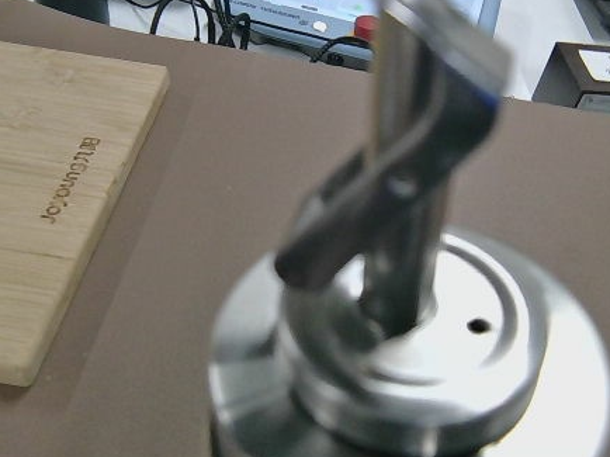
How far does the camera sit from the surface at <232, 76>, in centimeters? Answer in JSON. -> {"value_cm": 47.6}
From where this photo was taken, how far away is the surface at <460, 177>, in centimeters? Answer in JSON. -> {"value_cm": 42.7}
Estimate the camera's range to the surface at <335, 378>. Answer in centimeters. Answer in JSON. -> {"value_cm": 16.2}
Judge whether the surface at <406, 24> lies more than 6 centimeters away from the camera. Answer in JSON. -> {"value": true}
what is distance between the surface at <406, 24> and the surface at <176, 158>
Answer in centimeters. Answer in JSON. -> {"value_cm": 30.4}
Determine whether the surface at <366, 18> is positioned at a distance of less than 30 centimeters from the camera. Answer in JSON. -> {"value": false}
